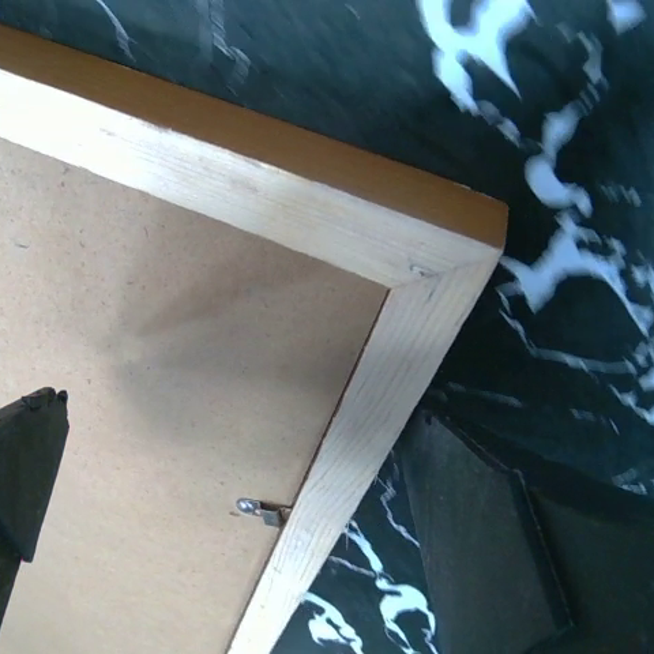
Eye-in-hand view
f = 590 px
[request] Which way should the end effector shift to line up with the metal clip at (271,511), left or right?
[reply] right
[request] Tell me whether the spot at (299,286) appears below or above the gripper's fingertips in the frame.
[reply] above
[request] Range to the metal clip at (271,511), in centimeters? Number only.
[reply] 18.1
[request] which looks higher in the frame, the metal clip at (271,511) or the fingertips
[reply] the fingertips
